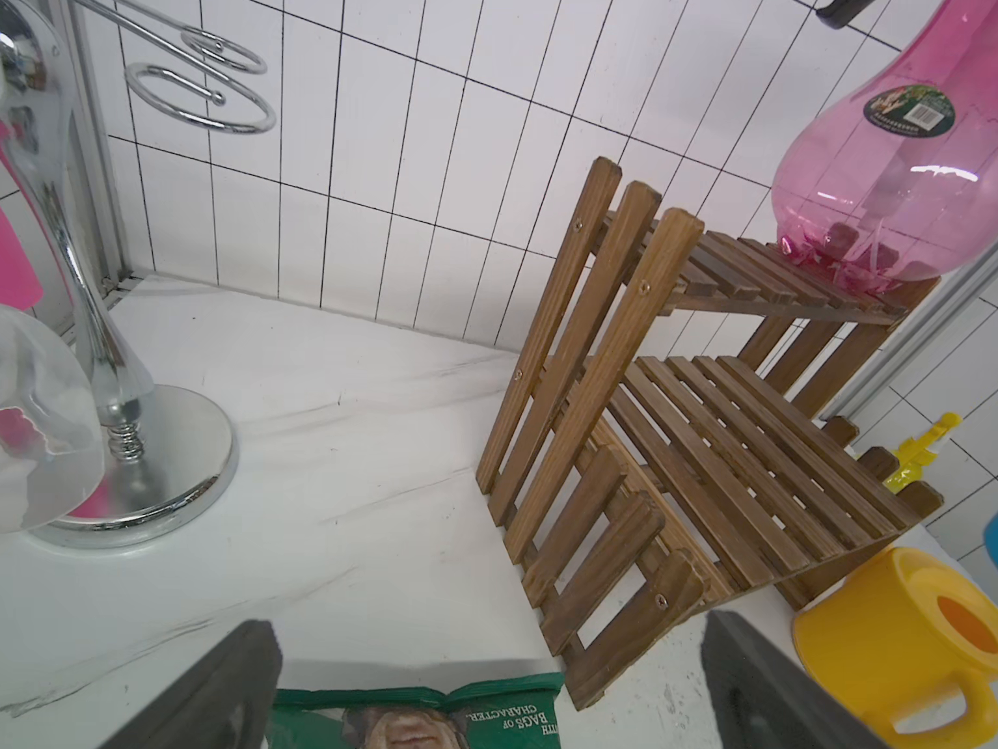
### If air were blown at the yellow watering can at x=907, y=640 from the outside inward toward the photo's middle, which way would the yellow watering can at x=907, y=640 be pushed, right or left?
Left.

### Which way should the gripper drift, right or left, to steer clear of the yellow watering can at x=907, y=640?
Left.

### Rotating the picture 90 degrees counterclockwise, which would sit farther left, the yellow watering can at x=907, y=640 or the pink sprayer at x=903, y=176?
The pink sprayer.

